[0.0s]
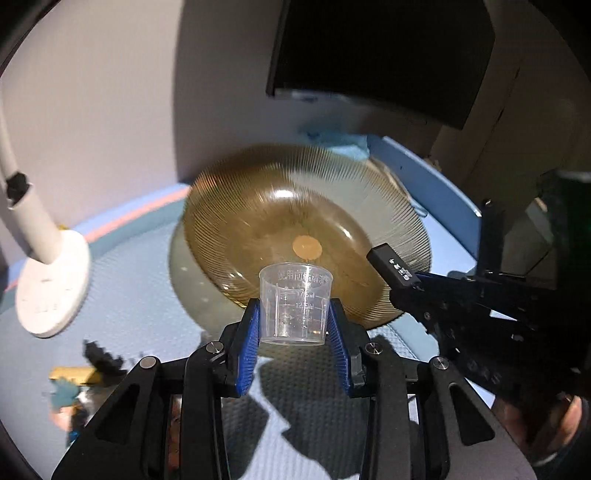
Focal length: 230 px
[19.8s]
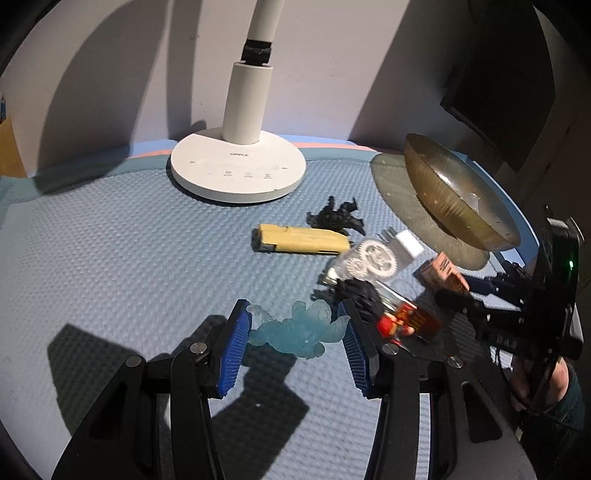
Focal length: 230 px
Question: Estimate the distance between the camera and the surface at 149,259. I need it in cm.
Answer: approx. 14.5 cm

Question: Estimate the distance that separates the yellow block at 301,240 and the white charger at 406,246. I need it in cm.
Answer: approx. 9.9 cm

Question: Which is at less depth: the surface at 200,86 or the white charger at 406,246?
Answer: the white charger at 406,246

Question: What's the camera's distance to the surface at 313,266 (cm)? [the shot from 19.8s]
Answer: approx. 18.2 cm

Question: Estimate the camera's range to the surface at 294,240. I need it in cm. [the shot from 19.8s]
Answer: approx. 17.8 cm

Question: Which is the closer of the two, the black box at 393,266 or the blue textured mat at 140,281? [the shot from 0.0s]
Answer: the black box

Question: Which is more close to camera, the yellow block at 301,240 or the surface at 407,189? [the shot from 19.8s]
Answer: the yellow block at 301,240

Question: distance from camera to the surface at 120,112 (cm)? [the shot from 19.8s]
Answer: approx. 19.6 cm

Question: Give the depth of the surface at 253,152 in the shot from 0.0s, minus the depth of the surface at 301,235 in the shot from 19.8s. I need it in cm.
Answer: 9.5 cm

